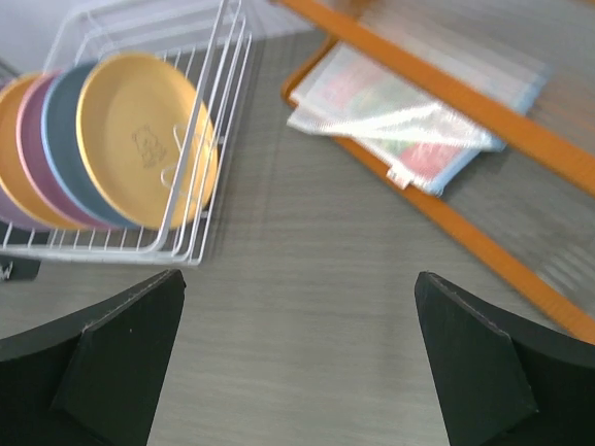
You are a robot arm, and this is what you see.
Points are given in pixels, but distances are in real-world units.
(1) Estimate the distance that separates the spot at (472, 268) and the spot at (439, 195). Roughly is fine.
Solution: about 0.08 metres
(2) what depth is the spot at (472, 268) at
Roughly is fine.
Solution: about 0.40 metres
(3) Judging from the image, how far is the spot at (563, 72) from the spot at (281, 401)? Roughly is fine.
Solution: about 0.45 metres
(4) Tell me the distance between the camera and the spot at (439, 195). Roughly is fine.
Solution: about 0.40 metres
